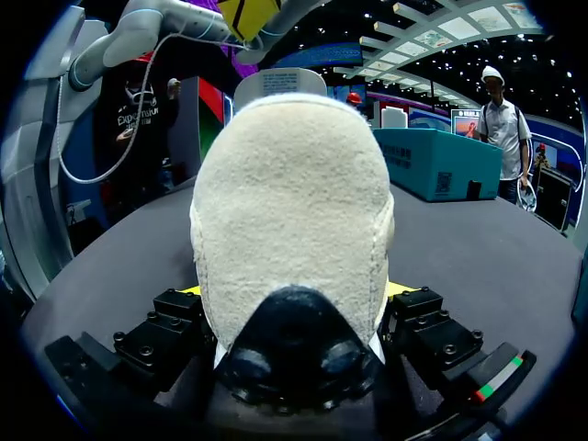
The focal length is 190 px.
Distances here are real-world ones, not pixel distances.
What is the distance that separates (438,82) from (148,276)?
8344 millimetres

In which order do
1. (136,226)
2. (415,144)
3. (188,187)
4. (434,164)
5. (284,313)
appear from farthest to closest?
1. (188,187)
2. (415,144)
3. (434,164)
4. (136,226)
5. (284,313)

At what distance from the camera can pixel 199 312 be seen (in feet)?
0.231

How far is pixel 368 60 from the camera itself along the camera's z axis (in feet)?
15.741

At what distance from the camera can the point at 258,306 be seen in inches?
2.13

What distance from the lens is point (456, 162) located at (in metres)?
0.283

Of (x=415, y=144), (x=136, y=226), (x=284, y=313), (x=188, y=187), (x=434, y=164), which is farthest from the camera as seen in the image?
(x=188, y=187)

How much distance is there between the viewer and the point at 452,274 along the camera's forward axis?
136 mm

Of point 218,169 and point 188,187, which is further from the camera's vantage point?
point 188,187

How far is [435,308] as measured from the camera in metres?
0.064

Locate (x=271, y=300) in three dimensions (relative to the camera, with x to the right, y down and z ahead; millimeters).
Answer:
(-8, 26, 53)

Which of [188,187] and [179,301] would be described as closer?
[179,301]

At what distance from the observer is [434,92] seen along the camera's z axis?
192.03 inches

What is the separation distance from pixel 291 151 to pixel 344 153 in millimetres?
17

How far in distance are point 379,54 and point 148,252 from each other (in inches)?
279.33

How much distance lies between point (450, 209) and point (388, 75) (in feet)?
24.300

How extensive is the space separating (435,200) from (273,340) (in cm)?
38.7

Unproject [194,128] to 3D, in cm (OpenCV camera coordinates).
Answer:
(-253.1, -202.8, 393.7)

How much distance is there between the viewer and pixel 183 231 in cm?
23.2

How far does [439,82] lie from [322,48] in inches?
172.83

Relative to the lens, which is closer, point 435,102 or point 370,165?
point 370,165

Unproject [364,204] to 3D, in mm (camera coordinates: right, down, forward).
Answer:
(21, -2, 60)

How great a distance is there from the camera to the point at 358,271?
57 millimetres
